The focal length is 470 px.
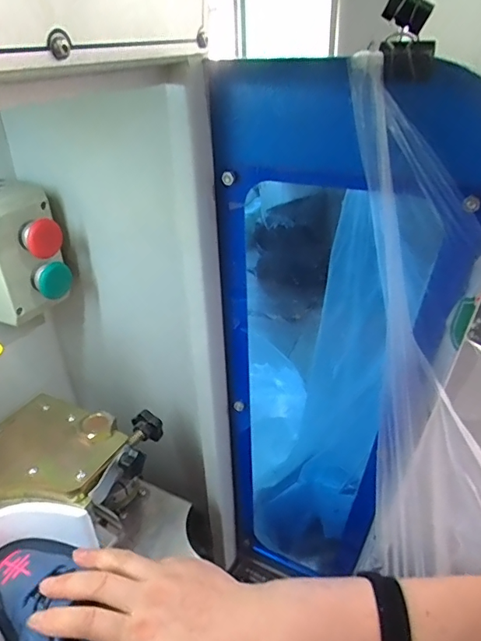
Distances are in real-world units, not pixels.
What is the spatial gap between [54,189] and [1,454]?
27.3 cm

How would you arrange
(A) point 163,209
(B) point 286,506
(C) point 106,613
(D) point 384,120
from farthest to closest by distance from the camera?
(B) point 286,506 → (A) point 163,209 → (C) point 106,613 → (D) point 384,120

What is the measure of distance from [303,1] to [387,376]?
0.32 m

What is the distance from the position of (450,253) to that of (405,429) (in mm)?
163

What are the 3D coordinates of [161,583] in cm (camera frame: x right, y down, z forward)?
(-5.9, 19.7, 35.0)

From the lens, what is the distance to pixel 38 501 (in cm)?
43.1

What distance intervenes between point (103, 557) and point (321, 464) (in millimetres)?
234

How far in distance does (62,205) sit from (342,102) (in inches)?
12.49

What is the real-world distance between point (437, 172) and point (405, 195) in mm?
24

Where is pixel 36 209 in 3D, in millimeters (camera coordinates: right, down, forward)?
(-201, -109, 463)

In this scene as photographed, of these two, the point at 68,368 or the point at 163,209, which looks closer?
the point at 163,209

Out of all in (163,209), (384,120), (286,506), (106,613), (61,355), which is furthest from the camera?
(61,355)

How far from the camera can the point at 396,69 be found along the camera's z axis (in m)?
0.29

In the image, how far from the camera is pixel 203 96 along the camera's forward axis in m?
0.35

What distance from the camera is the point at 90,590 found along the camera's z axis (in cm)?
34.8

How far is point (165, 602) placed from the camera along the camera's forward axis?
1.105 feet

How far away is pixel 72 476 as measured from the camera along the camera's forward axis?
43.5 cm

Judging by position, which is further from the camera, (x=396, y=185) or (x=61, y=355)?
(x=61, y=355)

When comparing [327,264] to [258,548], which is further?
[258,548]

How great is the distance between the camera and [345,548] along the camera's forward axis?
0.65 meters

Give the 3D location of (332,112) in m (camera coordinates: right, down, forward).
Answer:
(0.063, -0.142, 0.320)

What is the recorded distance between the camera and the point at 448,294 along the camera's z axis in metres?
0.34

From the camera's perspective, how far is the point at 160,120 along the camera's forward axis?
1.188 ft
